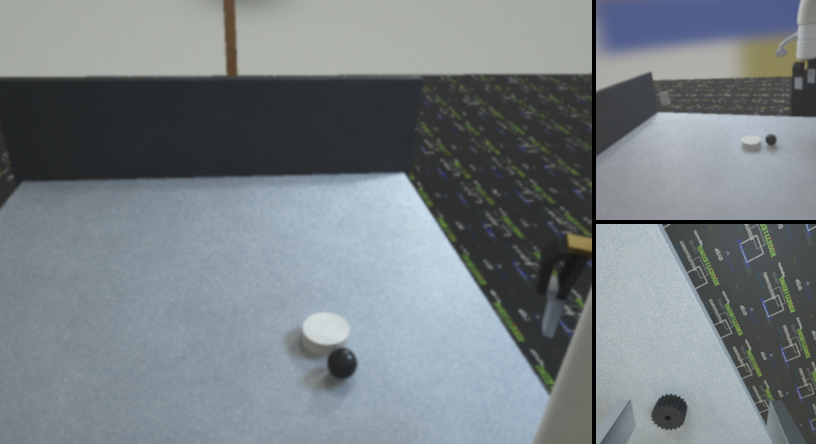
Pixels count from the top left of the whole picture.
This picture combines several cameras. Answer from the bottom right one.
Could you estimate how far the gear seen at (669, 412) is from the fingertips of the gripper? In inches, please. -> ~5.7in
